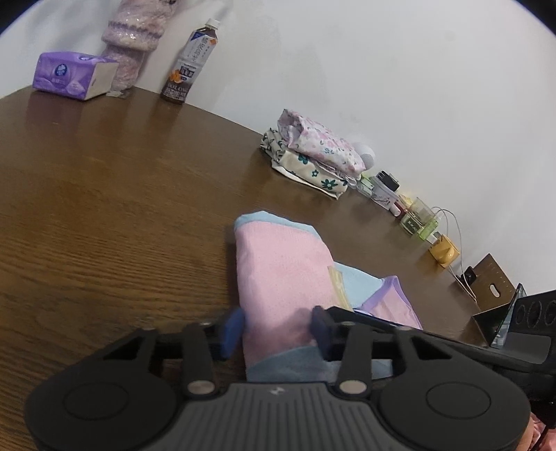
Who is nearer to the camera, point [387, 307] or point [200, 370]?
point [200, 370]

From where this photo was taken, how far away is point [248, 34]?
about 17.5 inches

Point [251, 240] vs point [223, 133]: is the first one nearer the camera? Reply YES or NO.
YES

How far is point [426, 213] from me, looking through this camera?
about 30.0 inches

How far away does point [286, 213] sit from the point where this was shot?
about 13.7 inches

I need the actual distance from point [286, 213] to point [251, 240], not the on-screen one.
about 6.2 inches

